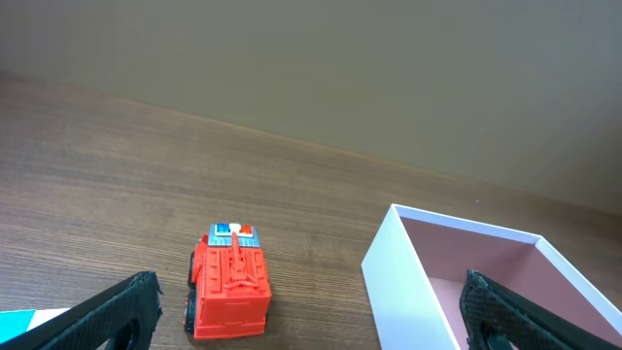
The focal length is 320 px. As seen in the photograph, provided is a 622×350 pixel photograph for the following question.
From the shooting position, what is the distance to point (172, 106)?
58.5 centimetres

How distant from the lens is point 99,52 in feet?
1.73

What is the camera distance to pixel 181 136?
50.7 cm

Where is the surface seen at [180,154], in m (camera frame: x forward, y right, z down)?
(0.463, -0.193, -0.032)

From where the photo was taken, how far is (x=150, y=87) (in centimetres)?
56.5

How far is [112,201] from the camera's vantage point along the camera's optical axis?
1.121 feet

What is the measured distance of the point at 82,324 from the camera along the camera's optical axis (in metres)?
0.07

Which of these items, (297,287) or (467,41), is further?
(467,41)

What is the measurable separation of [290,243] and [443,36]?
1.468 feet

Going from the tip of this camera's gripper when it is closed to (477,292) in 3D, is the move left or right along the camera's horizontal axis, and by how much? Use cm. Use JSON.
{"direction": "right", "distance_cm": 4.7}

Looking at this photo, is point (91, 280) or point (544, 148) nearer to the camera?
point (91, 280)

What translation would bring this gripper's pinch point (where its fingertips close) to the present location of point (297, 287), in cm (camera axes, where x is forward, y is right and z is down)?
(21.9, -1.3, 7.7)

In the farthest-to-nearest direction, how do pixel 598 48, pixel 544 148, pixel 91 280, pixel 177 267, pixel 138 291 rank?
1. pixel 544 148
2. pixel 598 48
3. pixel 177 267
4. pixel 91 280
5. pixel 138 291

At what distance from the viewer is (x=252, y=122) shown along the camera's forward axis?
61.0 centimetres

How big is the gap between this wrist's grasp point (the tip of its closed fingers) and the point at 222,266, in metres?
0.15

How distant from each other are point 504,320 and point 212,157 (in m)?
0.46

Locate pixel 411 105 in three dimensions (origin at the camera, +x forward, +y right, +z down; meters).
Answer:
(0.608, 0.193, -0.136)

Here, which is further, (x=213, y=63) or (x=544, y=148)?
(x=544, y=148)

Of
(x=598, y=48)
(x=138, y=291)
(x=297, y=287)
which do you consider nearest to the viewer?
(x=138, y=291)

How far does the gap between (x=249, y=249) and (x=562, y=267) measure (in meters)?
0.31

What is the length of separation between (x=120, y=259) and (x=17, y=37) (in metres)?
0.49

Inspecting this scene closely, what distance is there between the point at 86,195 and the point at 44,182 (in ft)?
0.16

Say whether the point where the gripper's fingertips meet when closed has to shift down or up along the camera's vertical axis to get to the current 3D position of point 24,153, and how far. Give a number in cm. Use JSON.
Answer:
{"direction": "up", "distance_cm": 6.1}

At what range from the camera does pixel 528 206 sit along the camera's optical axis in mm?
661

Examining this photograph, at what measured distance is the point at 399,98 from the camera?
0.60 metres

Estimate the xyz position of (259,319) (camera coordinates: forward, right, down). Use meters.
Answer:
(0.231, -0.038, 0.105)

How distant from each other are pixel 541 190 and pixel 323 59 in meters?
0.60
